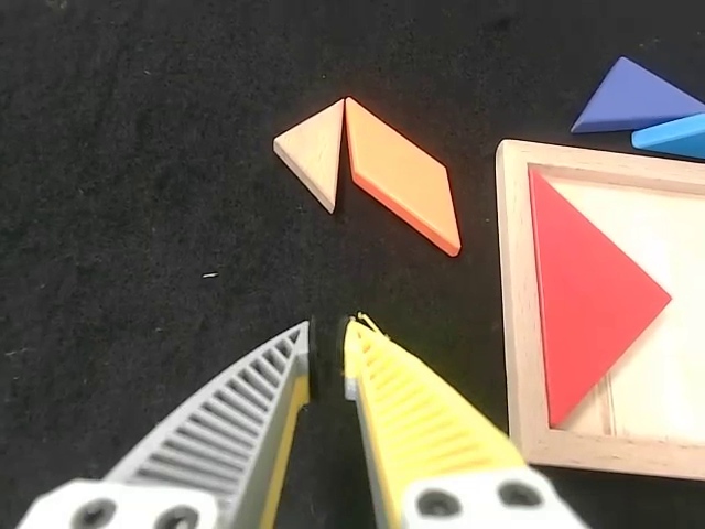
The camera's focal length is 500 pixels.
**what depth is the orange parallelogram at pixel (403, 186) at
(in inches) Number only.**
7.2

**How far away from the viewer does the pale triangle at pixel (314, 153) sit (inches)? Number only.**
7.4

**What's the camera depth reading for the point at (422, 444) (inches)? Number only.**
3.7

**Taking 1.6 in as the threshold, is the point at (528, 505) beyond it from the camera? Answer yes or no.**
Yes

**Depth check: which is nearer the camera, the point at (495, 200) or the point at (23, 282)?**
point at (23, 282)

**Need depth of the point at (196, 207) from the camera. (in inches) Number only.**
7.2

